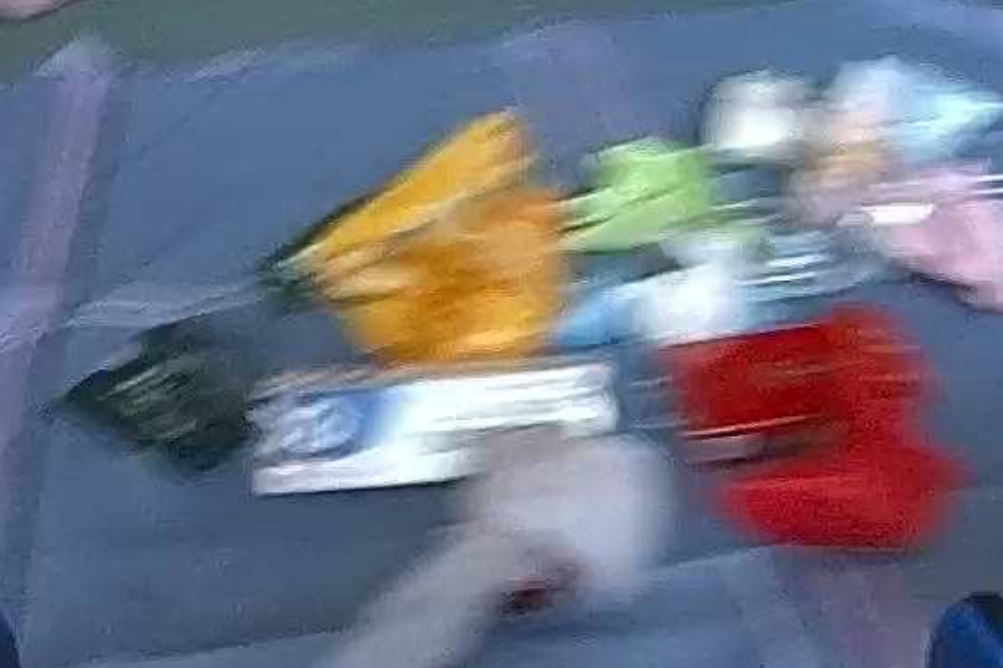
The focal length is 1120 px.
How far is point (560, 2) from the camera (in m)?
0.838
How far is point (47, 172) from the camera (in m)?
0.672
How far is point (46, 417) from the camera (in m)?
0.493
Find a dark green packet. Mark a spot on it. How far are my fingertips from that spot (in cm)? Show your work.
Where the fingertips would meet: at (468, 583), depth ≈ 13.1 cm
Dark green packet: at (176, 390), depth ≈ 45.0 cm
Ahead = object depth − fingertip depth = 45.0 − 13.1 = 31.9 cm
Right of the fingertips ≈ -12.2 cm
Down from the fingertips ≈ 0.5 cm
Distance = √(ahead² + right² + down²) = √(31.9² + (-12.2)² + 0.5²) = 34.2 cm
